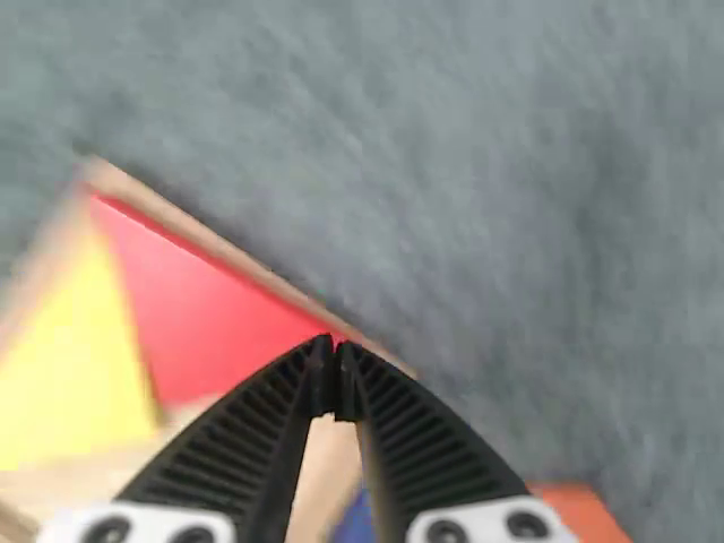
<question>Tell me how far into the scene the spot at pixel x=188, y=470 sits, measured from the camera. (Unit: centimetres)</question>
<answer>approximately 8.3 cm</answer>
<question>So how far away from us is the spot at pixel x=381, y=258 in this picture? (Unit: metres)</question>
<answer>approximately 0.181 m</answer>
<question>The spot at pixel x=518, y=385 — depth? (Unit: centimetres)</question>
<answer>approximately 18.7 cm</answer>
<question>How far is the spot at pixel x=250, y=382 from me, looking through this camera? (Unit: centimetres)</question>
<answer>approximately 10.7 cm</answer>
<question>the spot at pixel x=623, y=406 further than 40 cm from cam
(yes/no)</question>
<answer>no</answer>
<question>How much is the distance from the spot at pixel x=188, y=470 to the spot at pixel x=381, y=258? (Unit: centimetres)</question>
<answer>approximately 11.0 cm</answer>
